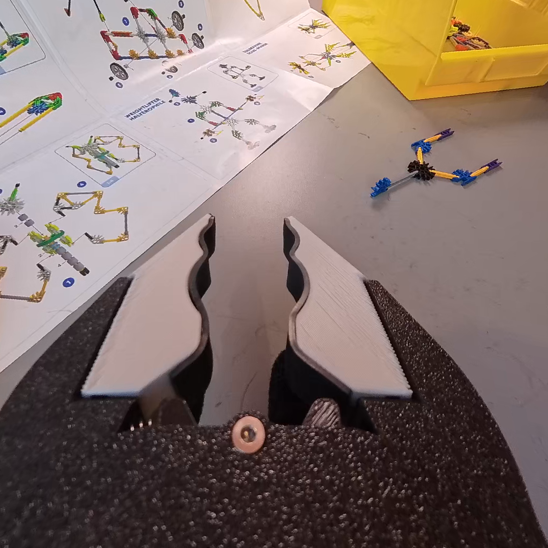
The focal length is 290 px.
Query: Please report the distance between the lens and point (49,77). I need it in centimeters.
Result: 23.5 centimeters
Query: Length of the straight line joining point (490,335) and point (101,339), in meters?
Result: 0.215 meters
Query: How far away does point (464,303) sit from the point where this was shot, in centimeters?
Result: 20.3 centimeters
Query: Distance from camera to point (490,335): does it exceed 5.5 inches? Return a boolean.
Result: true
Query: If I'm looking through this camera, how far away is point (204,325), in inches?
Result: 3.1 inches
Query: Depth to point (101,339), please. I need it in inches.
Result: 2.9 inches
